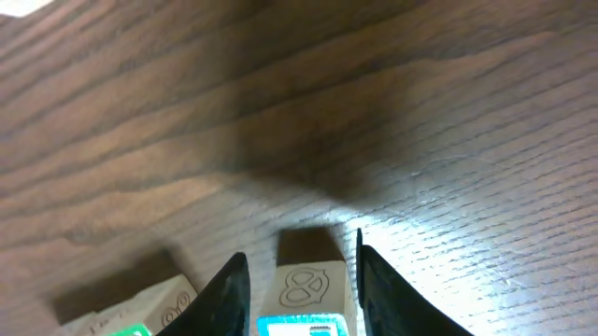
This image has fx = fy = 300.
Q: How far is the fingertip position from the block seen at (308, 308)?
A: 0.5 inches
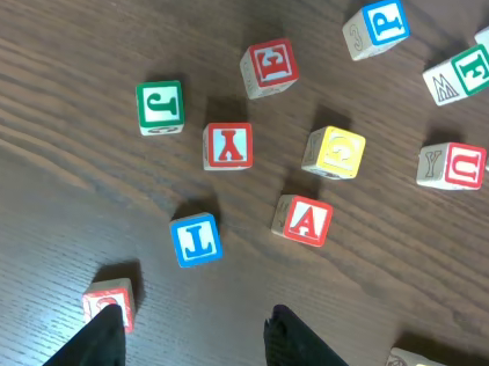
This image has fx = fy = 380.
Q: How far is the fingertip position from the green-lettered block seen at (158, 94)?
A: 7.3 inches
